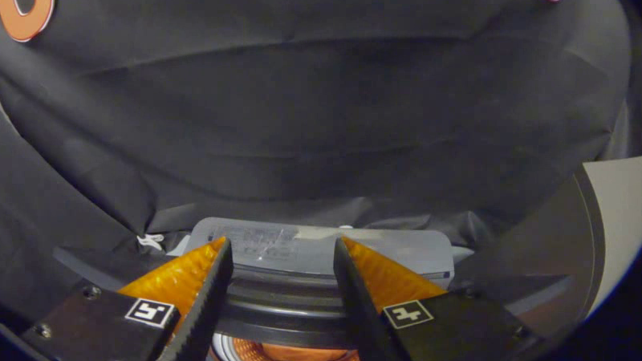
Input: Looking at this photo, what's the depth of point [278, 117] in millimetres? A rough figure will do. Reply in plain English.
Output: About 435 mm.
Input: I'm trying to figure out if point [240, 127] or point [152, 47] is closer to the camera. Which? Reply in plain English.
Output: That's point [152, 47].
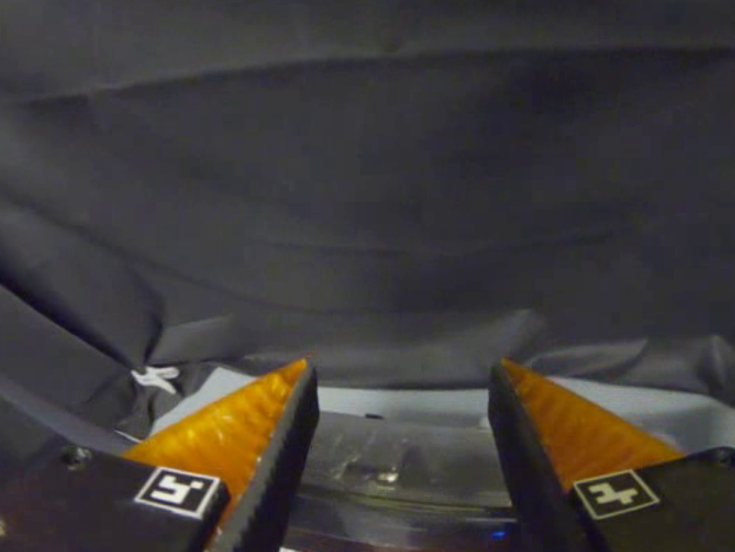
Input: Looking at this photo, what's the depth of point [732, 400] in millimetres? A rough figure will do. Reply in plain English.
Output: About 368 mm.
Input: I'm trying to figure out if point [710, 175] or point [670, 36] is closer to the camera. Which? Reply in plain English.
Output: That's point [670, 36].
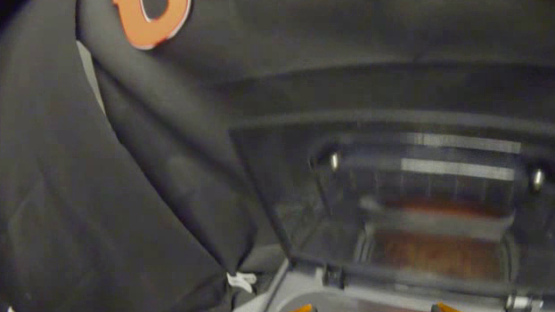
Input: Looking at this photo, what's the depth of point [536, 97] in millimetres? A rough figure will do. Reply in plain English.
Output: About 334 mm.
Input: I'm trying to figure out if point [363, 94] or point [493, 145] is closer to the camera. Which? Reply in plain English.
Output: That's point [493, 145].
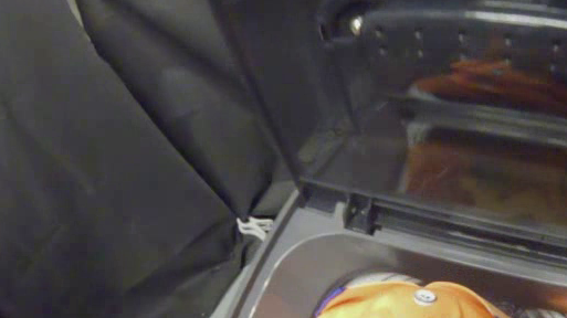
Input: Looking at this photo, what's the depth of point [291, 284] in millimetres? A rough figure will do. Reply in plain English.
Output: About 317 mm.
Input: I'm trying to figure out if point [326, 220] or point [376, 24] is closer to the camera. Which? Reply in plain English.
Output: That's point [376, 24].
